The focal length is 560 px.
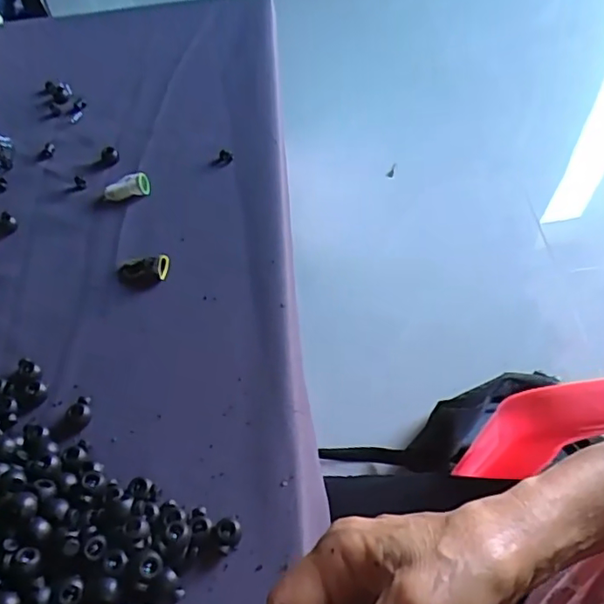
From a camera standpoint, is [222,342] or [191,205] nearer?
[222,342]

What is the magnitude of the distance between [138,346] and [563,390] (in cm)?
29.9

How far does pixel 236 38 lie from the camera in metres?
0.559

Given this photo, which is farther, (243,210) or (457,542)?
(243,210)

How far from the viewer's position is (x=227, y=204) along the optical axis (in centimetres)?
46.0

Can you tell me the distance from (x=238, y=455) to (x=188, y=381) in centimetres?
6.5

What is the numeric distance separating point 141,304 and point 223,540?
0.597ft

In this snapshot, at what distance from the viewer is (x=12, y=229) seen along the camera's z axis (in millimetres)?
456

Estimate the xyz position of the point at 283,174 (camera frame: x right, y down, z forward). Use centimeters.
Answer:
(-1.6, -10.8, 47.2)

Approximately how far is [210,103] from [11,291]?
24.3 centimetres

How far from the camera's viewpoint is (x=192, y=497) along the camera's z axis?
33.2cm

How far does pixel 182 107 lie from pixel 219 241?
163 mm

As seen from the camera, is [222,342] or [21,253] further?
[21,253]

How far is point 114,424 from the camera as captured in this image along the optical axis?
0.361 meters

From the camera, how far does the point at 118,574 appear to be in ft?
0.966

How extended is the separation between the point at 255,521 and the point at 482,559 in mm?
145

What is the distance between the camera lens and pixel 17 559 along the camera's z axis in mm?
295

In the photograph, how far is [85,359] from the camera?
39.1 cm

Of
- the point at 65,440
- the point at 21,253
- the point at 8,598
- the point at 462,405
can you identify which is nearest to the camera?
the point at 8,598

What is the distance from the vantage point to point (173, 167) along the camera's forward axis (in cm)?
49.4

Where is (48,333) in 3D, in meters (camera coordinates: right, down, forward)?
(-0.183, 0.023, 0.403)

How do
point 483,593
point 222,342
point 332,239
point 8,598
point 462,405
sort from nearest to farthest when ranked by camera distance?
point 483,593, point 8,598, point 222,342, point 462,405, point 332,239

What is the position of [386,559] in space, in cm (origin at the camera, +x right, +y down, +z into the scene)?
(3.4, 10.5, 22.8)
